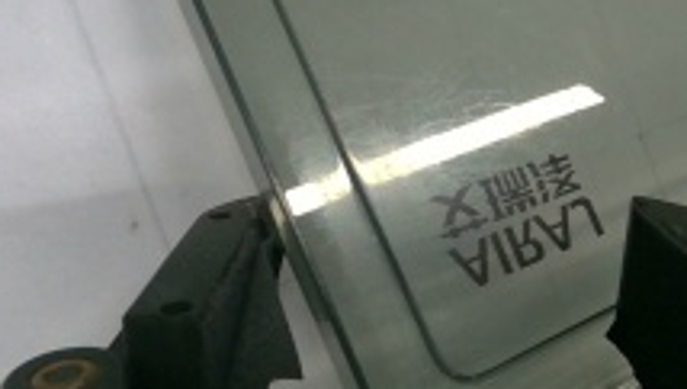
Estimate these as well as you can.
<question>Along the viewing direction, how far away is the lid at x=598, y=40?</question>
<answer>13.5 cm</answer>
